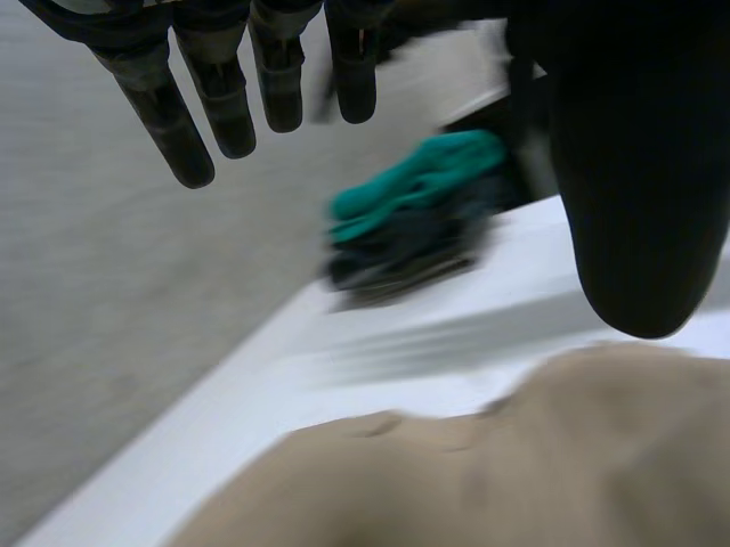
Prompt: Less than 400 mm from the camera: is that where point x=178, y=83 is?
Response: no

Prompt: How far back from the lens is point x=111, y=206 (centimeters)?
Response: 68.0

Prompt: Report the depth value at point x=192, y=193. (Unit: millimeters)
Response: 798

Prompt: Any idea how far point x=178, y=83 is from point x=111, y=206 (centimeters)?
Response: 29.4

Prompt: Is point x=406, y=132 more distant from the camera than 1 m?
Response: yes

